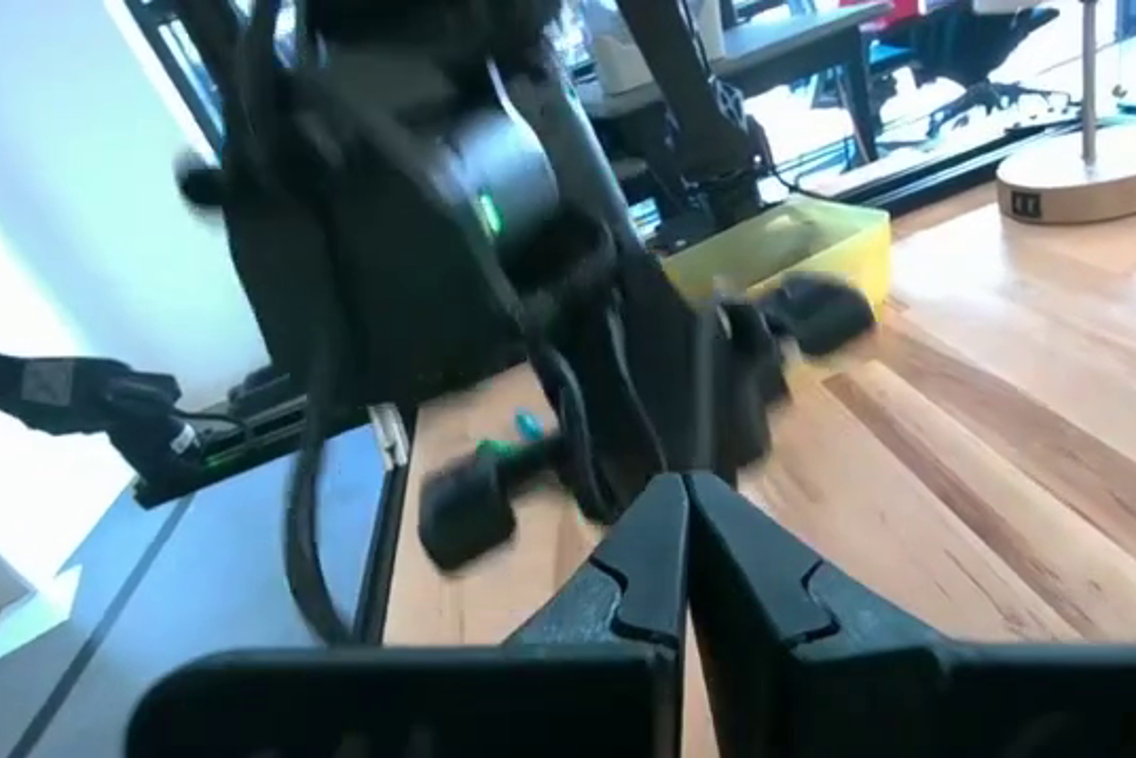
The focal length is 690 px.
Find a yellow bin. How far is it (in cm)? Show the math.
Pixel: (768, 255)
Endpoints: (693, 246), (890, 257)
Size in the image = √((890 - 693)² + (257 - 246)²) = 197 px
Actual size ≈ 16.9 cm
Depth = focal length × actual size / size in the image = 690 × 16.9 / 197 = 59.2 cm
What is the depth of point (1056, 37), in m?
3.301
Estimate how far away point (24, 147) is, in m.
2.910
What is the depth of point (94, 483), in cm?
310.6
